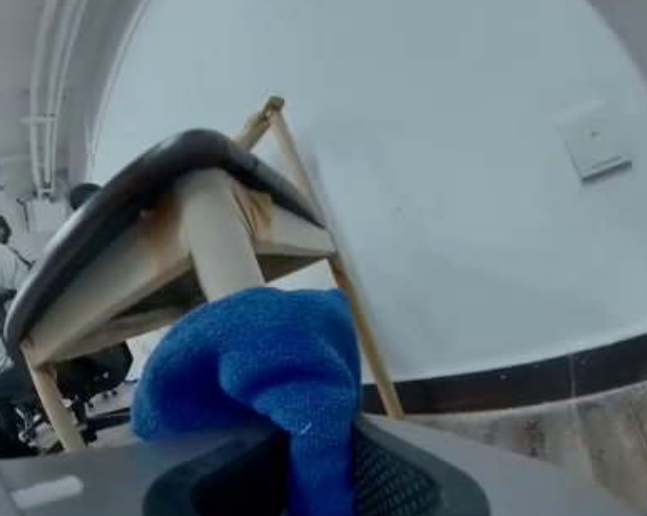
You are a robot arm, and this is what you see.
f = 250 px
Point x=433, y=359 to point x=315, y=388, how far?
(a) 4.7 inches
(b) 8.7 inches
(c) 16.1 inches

(c)

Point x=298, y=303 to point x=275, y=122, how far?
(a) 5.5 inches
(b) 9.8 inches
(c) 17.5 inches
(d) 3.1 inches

(c)

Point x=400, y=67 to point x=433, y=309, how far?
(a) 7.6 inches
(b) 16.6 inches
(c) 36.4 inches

(b)

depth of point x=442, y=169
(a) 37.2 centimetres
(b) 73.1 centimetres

(a)

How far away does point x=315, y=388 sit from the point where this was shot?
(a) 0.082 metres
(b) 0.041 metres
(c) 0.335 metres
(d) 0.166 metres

(a)

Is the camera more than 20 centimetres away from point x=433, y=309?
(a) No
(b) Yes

(b)

